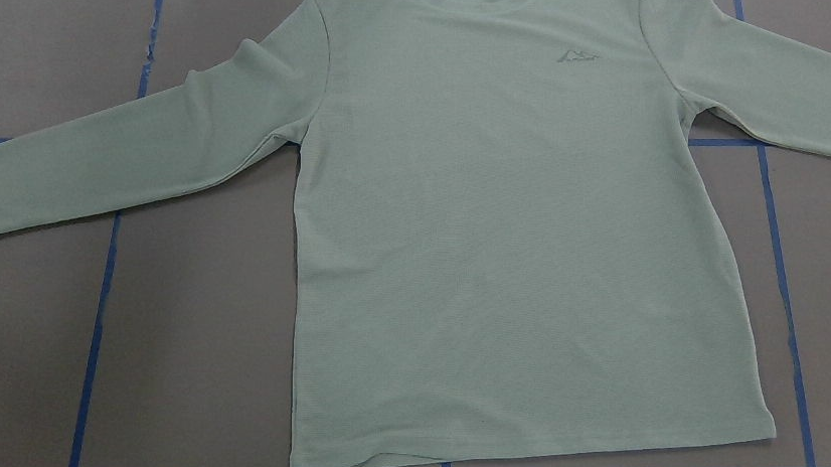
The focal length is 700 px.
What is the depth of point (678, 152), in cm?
87.8
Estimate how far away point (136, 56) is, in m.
0.937
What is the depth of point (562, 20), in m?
0.965
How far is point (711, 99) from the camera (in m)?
0.910
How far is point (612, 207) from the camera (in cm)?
86.5
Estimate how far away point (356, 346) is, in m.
0.804
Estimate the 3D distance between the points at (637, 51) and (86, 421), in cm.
80.3
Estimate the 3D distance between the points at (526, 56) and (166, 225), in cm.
50.8
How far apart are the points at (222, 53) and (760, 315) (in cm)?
75.6
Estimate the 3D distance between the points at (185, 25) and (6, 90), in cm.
24.3
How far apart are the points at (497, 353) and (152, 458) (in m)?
0.391
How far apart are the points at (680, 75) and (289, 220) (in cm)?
54.1
